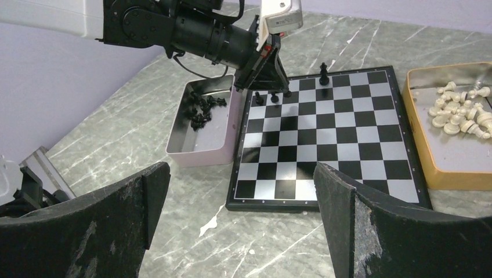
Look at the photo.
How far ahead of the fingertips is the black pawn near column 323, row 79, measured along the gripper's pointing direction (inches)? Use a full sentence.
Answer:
The fingertips would draw even with the black pawn near column 323, row 79 after a forward move of 12.4 in.
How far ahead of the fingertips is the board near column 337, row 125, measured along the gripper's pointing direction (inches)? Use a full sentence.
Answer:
The fingertips would draw even with the board near column 337, row 125 after a forward move of 8.1 in.
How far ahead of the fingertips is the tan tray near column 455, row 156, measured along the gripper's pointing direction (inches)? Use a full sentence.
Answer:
The fingertips would draw even with the tan tray near column 455, row 156 after a forward move of 5.1 in.
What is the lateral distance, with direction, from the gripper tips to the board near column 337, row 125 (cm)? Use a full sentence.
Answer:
Centering the tool tip on the board near column 337, row 125 calls for a sideways translation of 15.1 cm right.
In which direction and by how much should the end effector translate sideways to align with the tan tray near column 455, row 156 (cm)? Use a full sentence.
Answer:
The left/right displacement of the tan tray near column 455, row 156 relative to the tool tip is 30.0 cm right.
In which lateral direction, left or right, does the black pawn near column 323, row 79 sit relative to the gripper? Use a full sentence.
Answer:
To grasp the black pawn near column 323, row 79, the jaws have to slide right.
